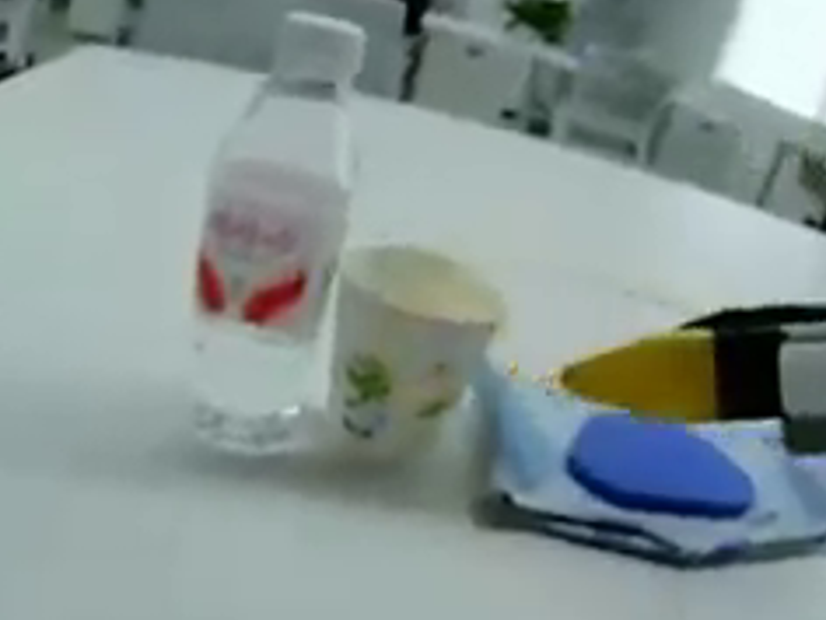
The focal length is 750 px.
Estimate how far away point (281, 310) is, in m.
0.269
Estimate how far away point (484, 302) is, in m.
0.322
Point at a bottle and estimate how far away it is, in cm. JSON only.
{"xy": [278, 204], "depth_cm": 25.0}
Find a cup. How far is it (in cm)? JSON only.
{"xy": [418, 317], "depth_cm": 28.5}
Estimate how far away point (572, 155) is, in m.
1.101
